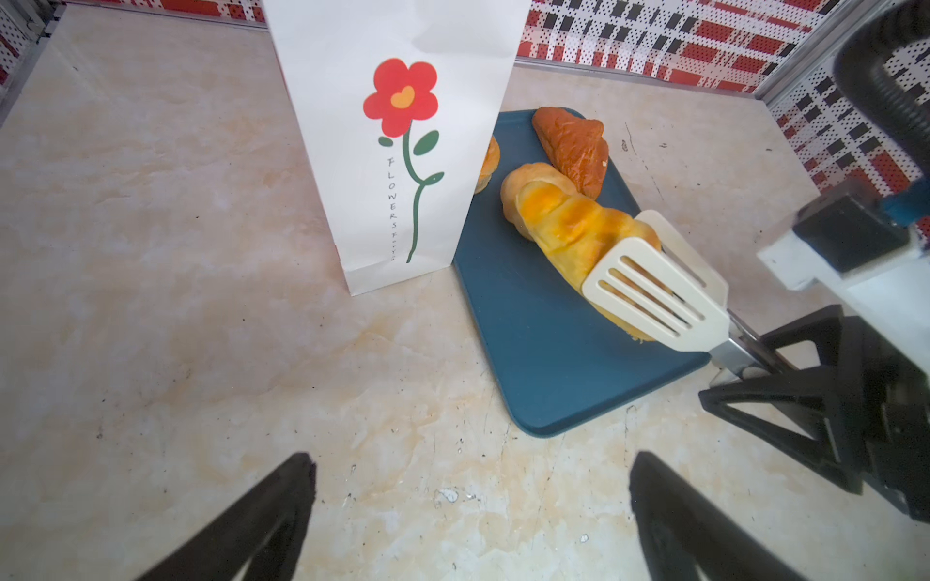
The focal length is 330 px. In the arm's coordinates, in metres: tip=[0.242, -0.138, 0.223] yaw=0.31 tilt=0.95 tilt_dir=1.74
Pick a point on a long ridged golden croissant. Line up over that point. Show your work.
Long ridged golden croissant: pixel (568, 226)
Spot straight below the gripper: (420, 469)
Offset right in the picture ≈ 0.084 m
Offset up in the picture ≈ 0.140 m
Picture right, in the arm's axes = (cos(yaw), sin(yaw)) = (cos(0.31), sin(0.31)) = (0.952, 0.305)
Picture up, in the arm's axes = (-sin(yaw), cos(yaw)) = (-0.305, 0.952)
Move = offset right × picture right + offset up × picture up = 0.084 × (0.952, 0.305) + 0.140 × (-0.305, 0.952) = (0.037, 0.159) m
New position = tip + move = (0.242, -0.138) + (0.037, 0.159) = (0.279, 0.021) m
Length of the move = √(0.037² + 0.159²) = 0.163 m
Lined up to begin with (within 0.02 m)? 0.163 ≥ 0.02, so no
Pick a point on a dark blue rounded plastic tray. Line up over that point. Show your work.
Dark blue rounded plastic tray: pixel (553, 352)
Spot straight below the gripper: (420, 469)
Offset right in the picture ≈ 0.133 m
Offset up in the picture ≈ 0.101 m
Picture right, in the arm's axes = (cos(yaw), sin(yaw)) = (cos(0.31), sin(0.31)) = (0.952, 0.305)
Picture up, in the arm's axes = (-sin(yaw), cos(yaw)) = (-0.305, 0.952)
Move = offset right × picture right + offset up × picture up = 0.133 × (0.952, 0.305) + 0.101 × (-0.305, 0.952) = (0.096, 0.137) m
New position = tip + move = (0.242, -0.138) + (0.096, 0.137) = (0.338, -0.001) m
Length of the move = √(0.096² + 0.137²) = 0.167 m
Lined up to begin with (within 0.02 m)? 0.167 ≥ 0.02, so no
